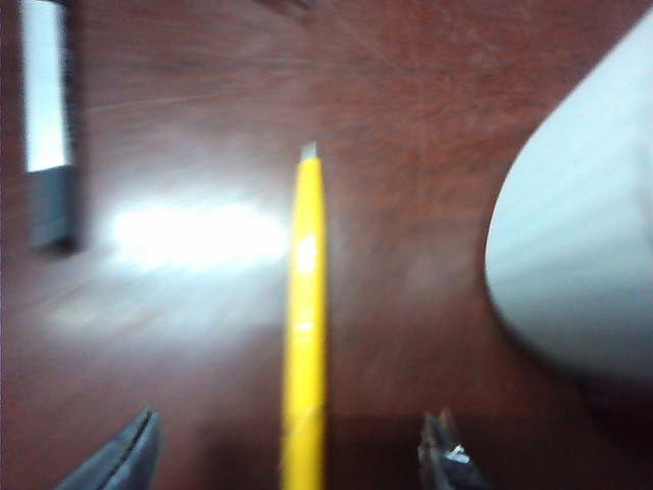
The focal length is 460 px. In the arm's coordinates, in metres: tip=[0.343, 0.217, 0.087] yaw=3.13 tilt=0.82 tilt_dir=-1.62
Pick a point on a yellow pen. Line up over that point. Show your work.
Yellow pen: pixel (304, 317)
Where the gripper would land: (294, 412)
Error right in the image ≈ 0.002 m
Error up in the image ≈ 0.025 m
Image right, in the arm's axes = (cos(yaw), sin(yaw)) = (cos(3.13), sin(3.13)) = (-1.000, 0.012)
Image up, in the arm's axes = (-sin(yaw), cos(yaw)) = (-0.012, -1.000)
Move = error right · image right + error up · image up = 0.002 · (-1.000, 0.012) + 0.025 · (-0.012, -1.000) = (-0.002, -0.025) m
Goal = tip + move = (0.343, 0.217) + (-0.002, -0.025) = (0.341, 0.192) m
Length of the move = √((-0.002)² + (-0.025)²) = 0.025 m
Lined up already (within 0.02 m)? 0.025 ≥ 0.02, so no
